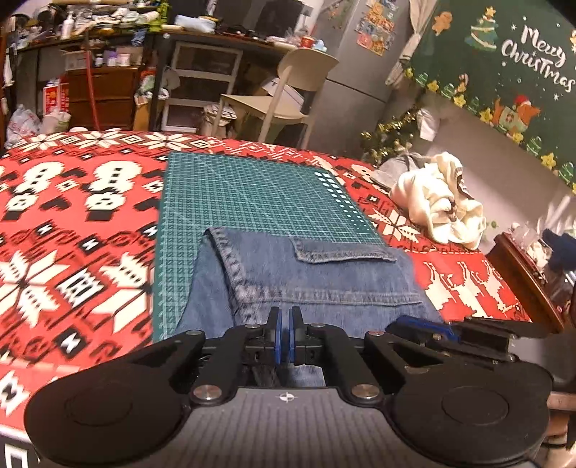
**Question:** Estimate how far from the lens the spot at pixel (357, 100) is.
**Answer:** 151.1 centimetres

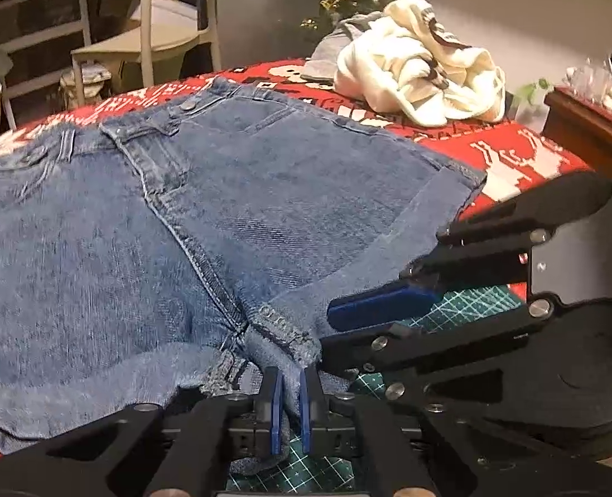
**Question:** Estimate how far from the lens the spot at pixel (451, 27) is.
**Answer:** 129.0 centimetres

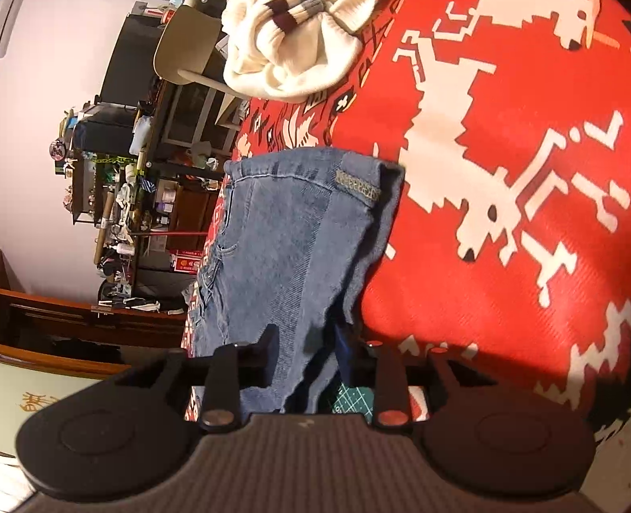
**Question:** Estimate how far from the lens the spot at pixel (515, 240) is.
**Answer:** 8.2 centimetres

